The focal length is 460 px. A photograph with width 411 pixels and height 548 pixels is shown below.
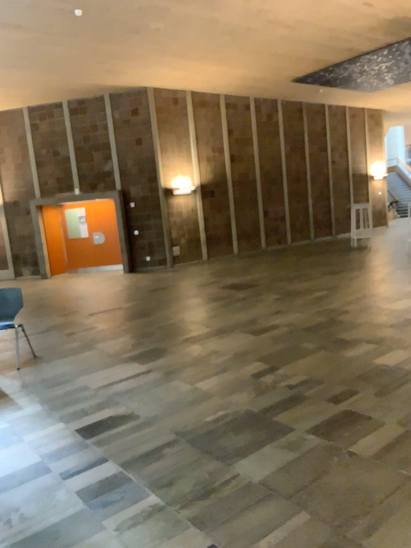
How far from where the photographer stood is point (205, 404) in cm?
349

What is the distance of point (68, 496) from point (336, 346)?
9.53ft

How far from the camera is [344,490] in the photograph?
2.33m

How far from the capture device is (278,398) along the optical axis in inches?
137

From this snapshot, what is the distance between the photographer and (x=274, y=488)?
7.86 ft

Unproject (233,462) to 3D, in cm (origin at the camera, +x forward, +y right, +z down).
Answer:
(267, 16, 111)

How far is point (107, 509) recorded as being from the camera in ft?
7.71

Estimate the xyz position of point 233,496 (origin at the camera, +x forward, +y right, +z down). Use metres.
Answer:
(2.36, 0.14, 1.15)

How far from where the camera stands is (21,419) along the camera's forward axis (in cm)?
354

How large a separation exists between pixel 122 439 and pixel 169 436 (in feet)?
1.04

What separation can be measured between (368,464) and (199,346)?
2598mm

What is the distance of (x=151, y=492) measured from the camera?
8.05 ft

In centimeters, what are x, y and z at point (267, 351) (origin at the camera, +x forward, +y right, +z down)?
(459, 61, 79)

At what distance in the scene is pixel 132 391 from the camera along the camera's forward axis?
3.87 meters

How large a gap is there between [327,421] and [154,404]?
4.34ft

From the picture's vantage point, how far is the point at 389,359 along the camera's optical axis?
158 inches
